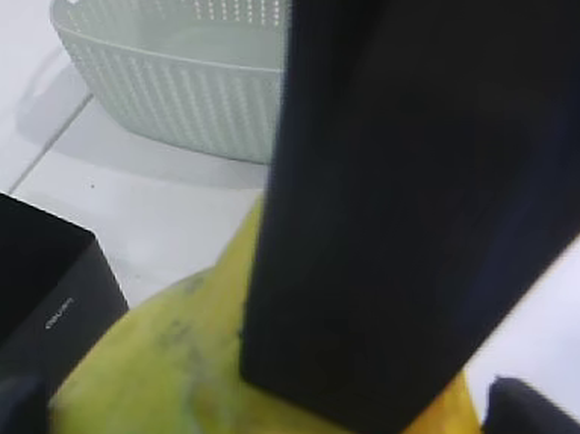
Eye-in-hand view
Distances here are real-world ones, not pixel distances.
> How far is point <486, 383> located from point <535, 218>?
approximately 33.4cm
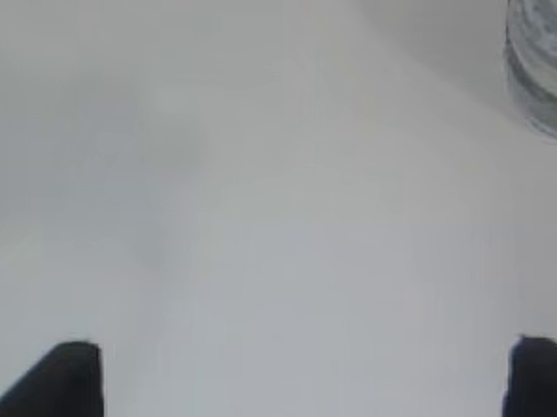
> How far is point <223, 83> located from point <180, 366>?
approximately 12.1cm
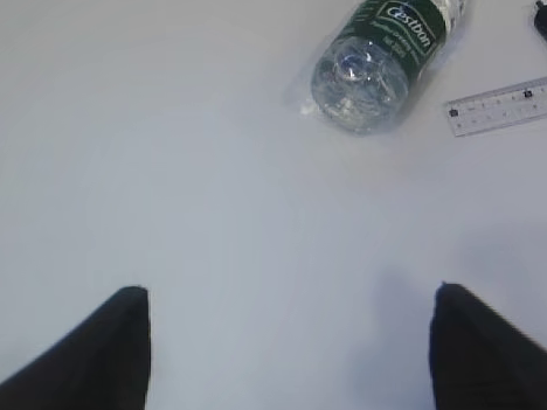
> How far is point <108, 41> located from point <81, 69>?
approximately 3.2cm
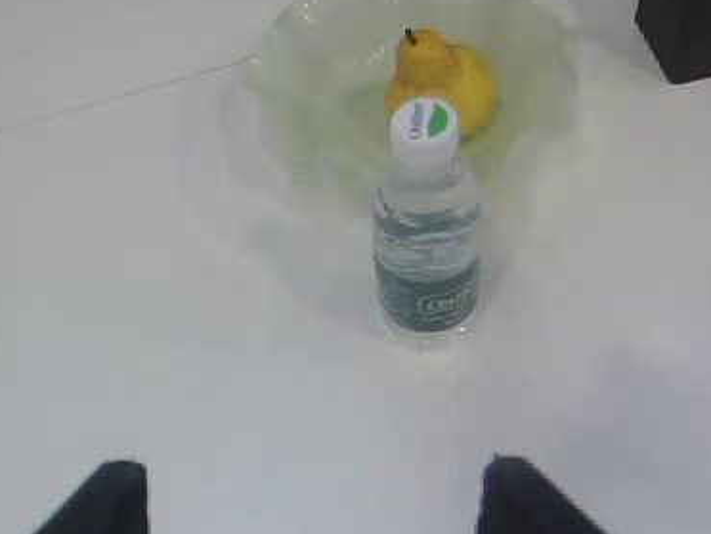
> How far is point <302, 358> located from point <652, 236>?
approximately 23.2cm
